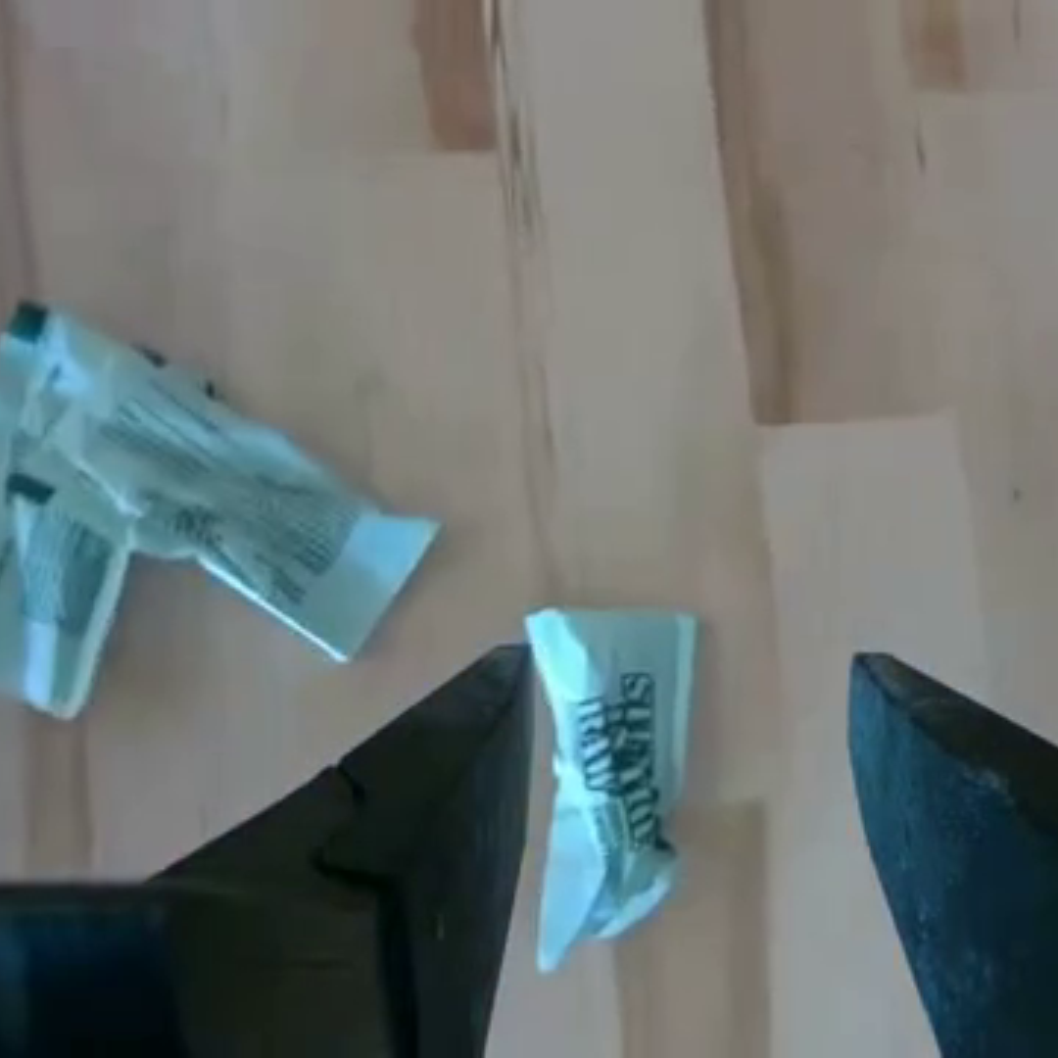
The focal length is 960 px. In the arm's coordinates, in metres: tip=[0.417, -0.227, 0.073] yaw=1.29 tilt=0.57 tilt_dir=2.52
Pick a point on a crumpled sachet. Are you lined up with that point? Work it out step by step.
Crumpled sachet: at (609, 777)
Where the gripper would land: (606, 709)
Offset right in the image ≈ 0.000 m
Offset up in the image ≈ -0.012 m
Image right, in the arm's axes = (cos(yaw), sin(yaw)) = (cos(1.29), sin(1.29)) = (0.277, 0.961)
Image up, in the arm's axes = (-sin(yaw), cos(yaw)) = (-0.961, 0.277)
Move = offset right × image right + offset up × image up = 0.000 × (0.277, 0.961) + (-0.012) × (-0.961, 0.277) = (0.012, -0.003) m
Goal = tip + move = (0.417, -0.227) + (0.012, -0.003) = (0.429, -0.230) m
Distance to move = √(0.012² + (-0.003)²) = 0.012 m
Lined up (within 0.02 m)? 0.012 < 0.02, so yes
